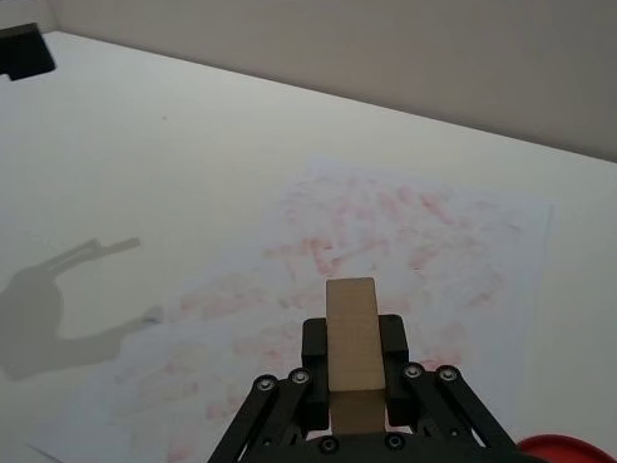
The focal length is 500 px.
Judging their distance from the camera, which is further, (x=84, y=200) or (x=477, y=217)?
(x=84, y=200)

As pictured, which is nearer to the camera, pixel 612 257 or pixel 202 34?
pixel 612 257

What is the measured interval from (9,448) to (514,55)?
0.433 m

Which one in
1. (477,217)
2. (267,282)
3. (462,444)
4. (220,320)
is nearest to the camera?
(462,444)

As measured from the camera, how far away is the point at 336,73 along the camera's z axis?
0.526 meters

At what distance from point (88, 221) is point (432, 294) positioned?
26.2 cm

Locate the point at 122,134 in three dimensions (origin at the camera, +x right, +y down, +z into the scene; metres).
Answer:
(-0.185, -0.097, 0.498)

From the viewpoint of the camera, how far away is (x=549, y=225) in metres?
0.342

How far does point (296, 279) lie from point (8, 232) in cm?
22.5

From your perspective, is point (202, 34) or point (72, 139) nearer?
point (72, 139)

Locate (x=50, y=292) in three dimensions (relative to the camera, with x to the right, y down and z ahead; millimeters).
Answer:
(-164, 39, 327)

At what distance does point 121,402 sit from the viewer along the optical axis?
0.261 m

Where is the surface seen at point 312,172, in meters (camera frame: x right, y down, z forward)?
(0.004, -0.051, 0.419)

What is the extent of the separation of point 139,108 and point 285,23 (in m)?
0.185

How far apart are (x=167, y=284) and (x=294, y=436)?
0.215 m

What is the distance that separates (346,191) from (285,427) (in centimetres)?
28.0

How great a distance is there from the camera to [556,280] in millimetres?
302

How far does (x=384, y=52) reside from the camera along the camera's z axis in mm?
476

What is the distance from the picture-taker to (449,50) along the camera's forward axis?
1.426 feet

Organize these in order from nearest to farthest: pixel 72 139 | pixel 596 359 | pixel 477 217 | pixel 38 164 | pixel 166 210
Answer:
pixel 596 359, pixel 477 217, pixel 166 210, pixel 38 164, pixel 72 139

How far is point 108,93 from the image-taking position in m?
0.586

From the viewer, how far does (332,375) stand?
153mm

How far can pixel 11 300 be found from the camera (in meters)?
0.323
